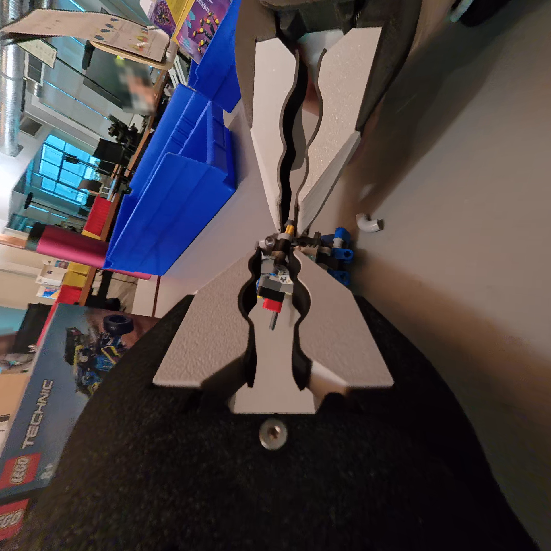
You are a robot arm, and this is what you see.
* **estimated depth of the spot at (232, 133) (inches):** 17.0
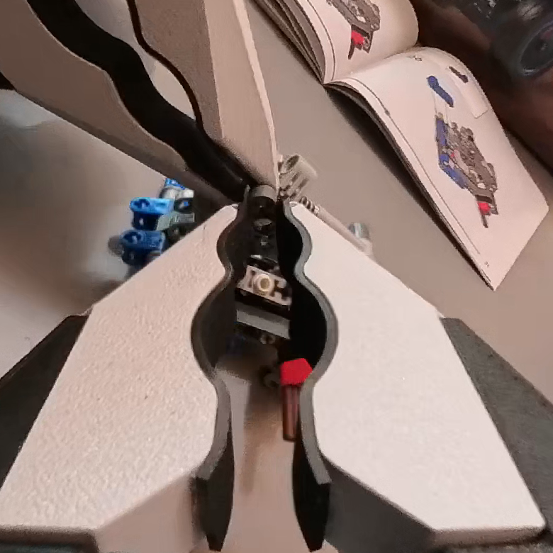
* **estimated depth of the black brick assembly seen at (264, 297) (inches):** 6.6
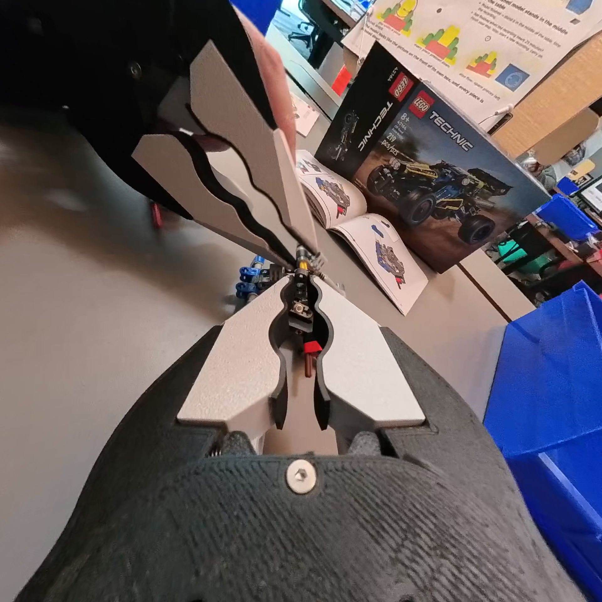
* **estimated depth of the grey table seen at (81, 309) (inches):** 5.4
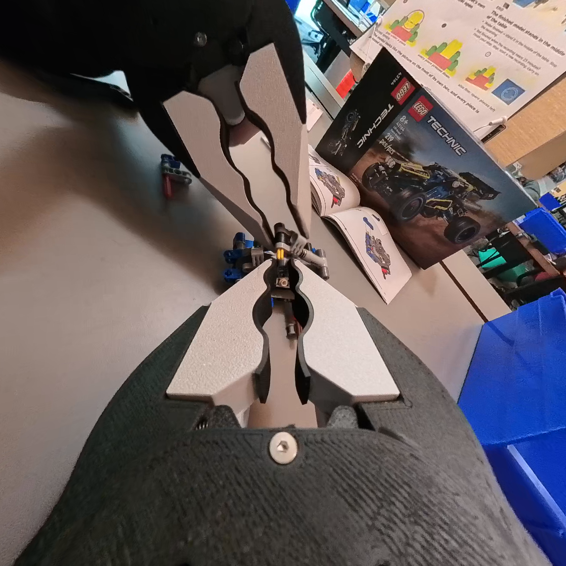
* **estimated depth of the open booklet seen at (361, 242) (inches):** 11.6
